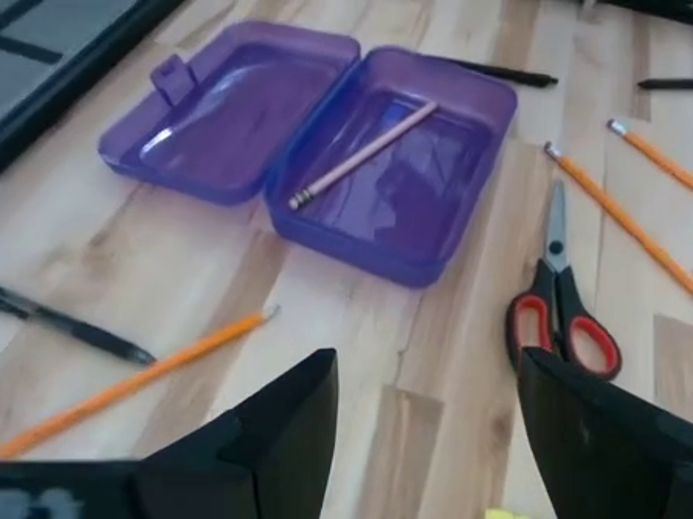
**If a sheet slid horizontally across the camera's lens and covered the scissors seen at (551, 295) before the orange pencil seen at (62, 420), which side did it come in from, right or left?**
right

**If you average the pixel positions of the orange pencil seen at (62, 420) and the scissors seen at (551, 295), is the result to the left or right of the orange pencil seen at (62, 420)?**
right

